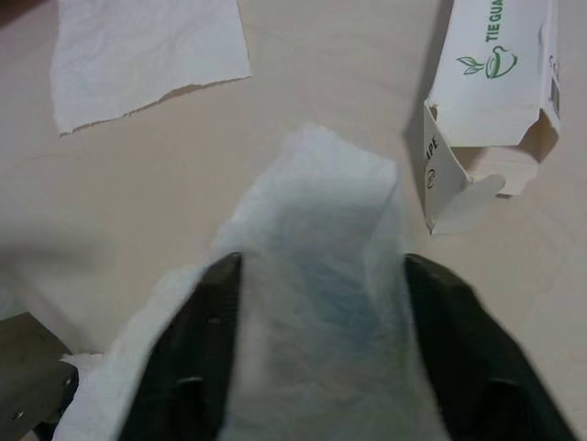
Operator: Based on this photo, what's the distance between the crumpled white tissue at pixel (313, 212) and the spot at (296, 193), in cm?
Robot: Around 1.0 centimeters.
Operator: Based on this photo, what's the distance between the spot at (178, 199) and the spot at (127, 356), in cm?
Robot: Around 5.6 centimeters.
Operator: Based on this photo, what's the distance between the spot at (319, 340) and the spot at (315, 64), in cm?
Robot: Around 11.2 centimeters.
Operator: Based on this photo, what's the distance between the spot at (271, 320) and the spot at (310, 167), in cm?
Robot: Around 5.6 centimeters.
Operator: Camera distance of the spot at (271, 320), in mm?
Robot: Around 110 millimeters.
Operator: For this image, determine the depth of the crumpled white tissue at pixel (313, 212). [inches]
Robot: Roughly 5.0 inches.
